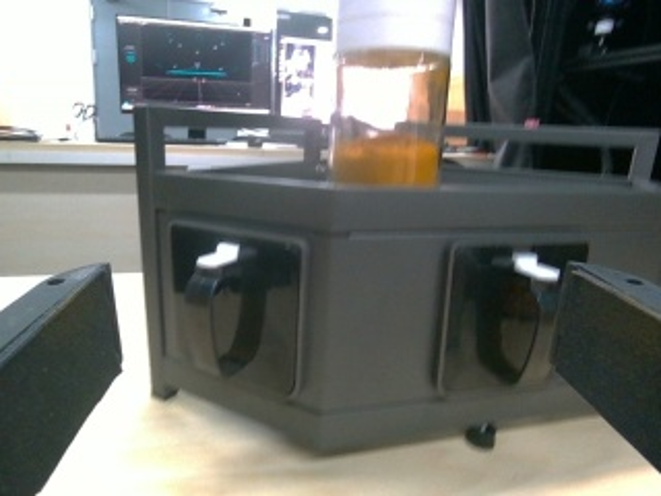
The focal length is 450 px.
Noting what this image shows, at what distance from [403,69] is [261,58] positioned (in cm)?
179.8

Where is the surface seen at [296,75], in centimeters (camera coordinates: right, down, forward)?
(-14.3, -70.5, 182.2)

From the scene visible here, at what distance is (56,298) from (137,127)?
5.51 inches

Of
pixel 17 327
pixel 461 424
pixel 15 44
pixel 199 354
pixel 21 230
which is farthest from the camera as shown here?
pixel 15 44

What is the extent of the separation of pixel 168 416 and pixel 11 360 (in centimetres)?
17.4

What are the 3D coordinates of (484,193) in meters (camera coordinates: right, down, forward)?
(0.060, -0.022, 0.183)

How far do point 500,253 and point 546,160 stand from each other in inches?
60.71

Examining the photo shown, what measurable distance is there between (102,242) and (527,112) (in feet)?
4.82

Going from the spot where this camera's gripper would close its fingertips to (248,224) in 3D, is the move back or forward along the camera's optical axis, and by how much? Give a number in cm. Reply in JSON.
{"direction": "forward", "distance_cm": 6.3}

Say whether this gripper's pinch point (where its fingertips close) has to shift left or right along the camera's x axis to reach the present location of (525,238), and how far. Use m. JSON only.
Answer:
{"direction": "right", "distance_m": 0.081}

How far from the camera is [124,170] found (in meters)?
1.43

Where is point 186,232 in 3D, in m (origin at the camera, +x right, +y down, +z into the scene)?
(-0.062, -0.007, 0.188)

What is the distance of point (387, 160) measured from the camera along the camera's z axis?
0.20m

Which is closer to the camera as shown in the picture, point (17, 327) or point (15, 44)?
point (17, 327)

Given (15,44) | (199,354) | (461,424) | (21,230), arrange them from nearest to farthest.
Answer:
(199,354), (461,424), (21,230), (15,44)

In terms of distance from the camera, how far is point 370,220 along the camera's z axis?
16.8 cm

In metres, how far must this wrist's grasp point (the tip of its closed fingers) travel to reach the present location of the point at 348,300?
0.06

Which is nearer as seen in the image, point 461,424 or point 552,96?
point 461,424

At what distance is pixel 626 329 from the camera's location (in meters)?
0.08

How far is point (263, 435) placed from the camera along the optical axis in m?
0.21

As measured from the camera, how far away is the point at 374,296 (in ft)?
0.57

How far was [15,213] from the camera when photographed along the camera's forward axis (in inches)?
53.08

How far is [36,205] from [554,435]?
1.57 metres

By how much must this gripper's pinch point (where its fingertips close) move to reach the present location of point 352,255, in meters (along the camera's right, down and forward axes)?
(0.008, -0.004, 0.054)

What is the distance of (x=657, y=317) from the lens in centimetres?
7.6

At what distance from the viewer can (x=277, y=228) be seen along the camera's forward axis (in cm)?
17.0
